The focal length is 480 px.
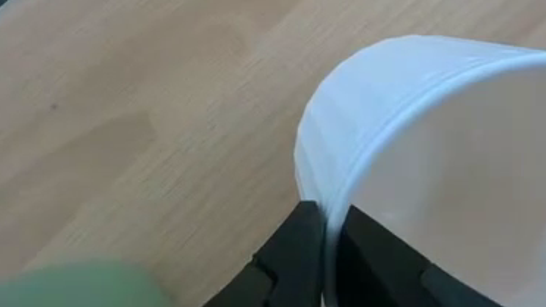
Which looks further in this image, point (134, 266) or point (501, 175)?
point (134, 266)

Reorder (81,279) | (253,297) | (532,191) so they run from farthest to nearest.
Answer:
(81,279), (532,191), (253,297)

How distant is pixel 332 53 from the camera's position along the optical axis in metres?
0.205

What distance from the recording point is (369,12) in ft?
0.680

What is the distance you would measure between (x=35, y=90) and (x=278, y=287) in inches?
6.36

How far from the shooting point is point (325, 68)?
8.03 inches

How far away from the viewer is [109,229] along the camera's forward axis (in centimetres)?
19.1

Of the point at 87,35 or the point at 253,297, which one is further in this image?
the point at 87,35

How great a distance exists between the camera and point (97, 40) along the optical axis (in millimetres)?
193

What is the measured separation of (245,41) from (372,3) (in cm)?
5.9

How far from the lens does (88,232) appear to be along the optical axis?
0.624 feet

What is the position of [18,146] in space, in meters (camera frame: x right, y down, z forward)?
(-0.100, -0.003, 0.188)

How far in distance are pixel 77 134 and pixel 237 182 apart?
0.219ft

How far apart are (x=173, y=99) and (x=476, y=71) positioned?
0.131 metres

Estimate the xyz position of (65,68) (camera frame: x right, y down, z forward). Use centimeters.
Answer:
(-8.3, -3.4, 19.1)

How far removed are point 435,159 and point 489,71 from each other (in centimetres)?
7.5

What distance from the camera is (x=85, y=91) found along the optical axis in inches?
7.54

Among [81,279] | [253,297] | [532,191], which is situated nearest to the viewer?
[253,297]

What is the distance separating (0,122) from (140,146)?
54mm

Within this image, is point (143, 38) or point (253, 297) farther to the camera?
point (143, 38)

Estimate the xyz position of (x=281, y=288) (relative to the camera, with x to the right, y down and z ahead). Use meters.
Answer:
(0.001, 0.018, 0.066)

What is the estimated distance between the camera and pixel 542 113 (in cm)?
13.6

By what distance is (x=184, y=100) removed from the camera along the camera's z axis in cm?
19.6
